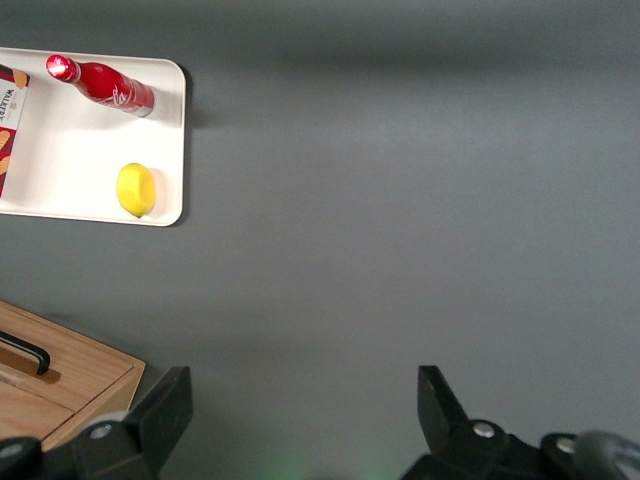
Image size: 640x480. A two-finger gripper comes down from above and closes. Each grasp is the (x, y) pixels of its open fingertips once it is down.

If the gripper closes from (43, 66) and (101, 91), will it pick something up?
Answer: Yes

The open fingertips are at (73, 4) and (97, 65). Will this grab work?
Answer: No

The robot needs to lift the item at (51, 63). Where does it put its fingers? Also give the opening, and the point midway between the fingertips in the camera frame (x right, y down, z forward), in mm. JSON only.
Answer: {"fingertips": [[67, 41], [87, 102]], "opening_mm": 74, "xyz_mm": [-307, -209, 474]}

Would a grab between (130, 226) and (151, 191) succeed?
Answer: No

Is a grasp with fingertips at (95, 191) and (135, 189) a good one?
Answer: No

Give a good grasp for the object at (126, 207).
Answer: [[115, 197], [163, 194]]

